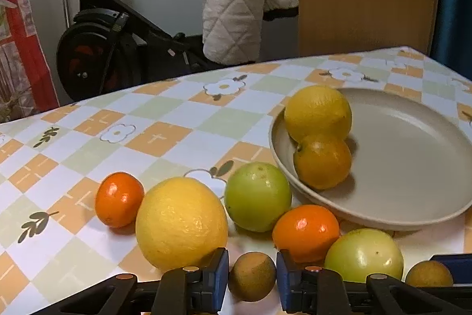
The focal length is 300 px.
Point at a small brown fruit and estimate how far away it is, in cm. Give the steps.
Position in the image: (252, 277)
Endpoints: (252, 251), (252, 302)
Size in pixels = 302 − 251 = 51 px
Real size ≈ 2.7 cm
Distance from the camera = focal length × real size ÷ size in pixels = 300 × 2.7 ÷ 51 = 15.9 cm
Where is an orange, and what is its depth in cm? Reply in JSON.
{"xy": [322, 161], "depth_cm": 20.9}
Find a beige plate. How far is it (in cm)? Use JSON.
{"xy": [419, 162], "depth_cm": 24.6}
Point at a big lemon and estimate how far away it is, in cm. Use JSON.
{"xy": [181, 221], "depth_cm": 15.6}
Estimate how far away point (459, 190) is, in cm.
20.8
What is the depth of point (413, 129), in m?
0.278
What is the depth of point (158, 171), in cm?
26.4
